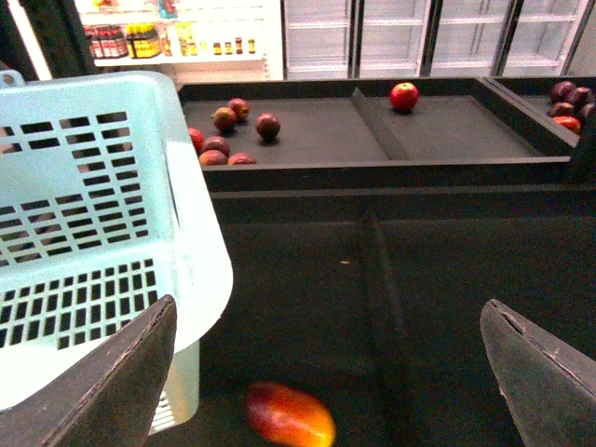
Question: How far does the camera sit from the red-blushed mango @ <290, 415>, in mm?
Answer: 425 millimeters

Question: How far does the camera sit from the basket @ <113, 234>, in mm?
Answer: 408 millimeters

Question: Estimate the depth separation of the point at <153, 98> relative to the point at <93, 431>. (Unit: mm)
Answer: 258 millimeters

